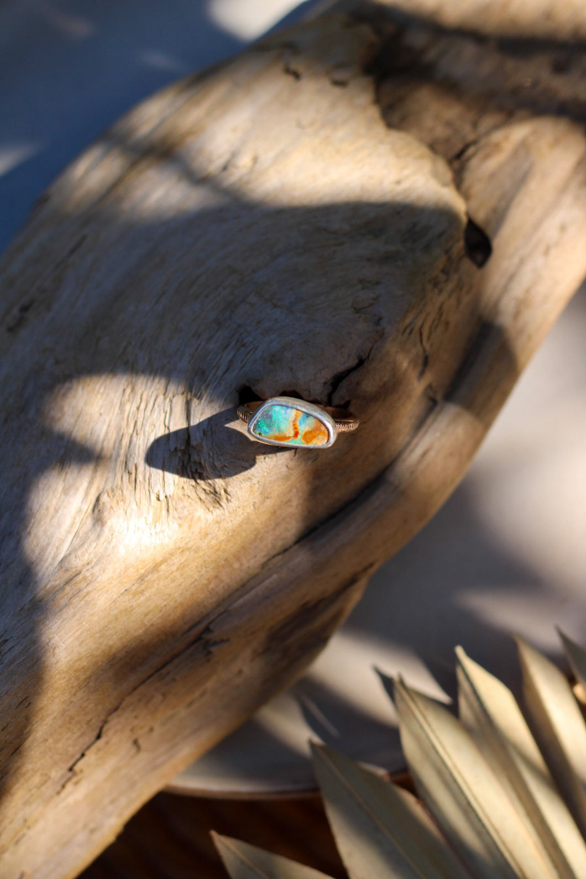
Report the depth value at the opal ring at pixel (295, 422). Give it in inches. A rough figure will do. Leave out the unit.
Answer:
6
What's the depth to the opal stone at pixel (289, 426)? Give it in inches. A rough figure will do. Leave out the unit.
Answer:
6
